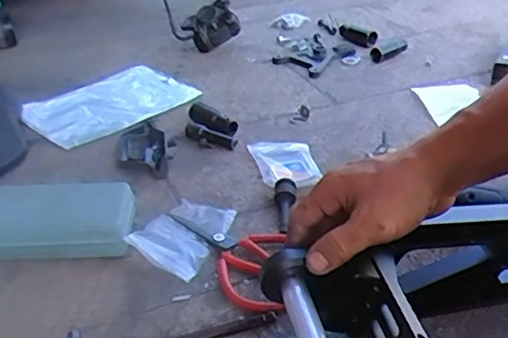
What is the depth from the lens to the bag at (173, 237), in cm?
62.6
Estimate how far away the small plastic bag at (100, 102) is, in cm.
88.2
